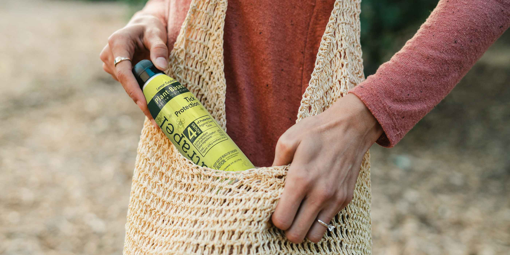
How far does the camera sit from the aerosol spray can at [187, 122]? around 446 mm
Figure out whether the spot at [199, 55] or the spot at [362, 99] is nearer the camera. the spot at [362, 99]
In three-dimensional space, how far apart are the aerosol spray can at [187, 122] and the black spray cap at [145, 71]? around 78 mm
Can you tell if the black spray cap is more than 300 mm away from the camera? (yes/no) yes
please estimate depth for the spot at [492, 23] around 416 mm
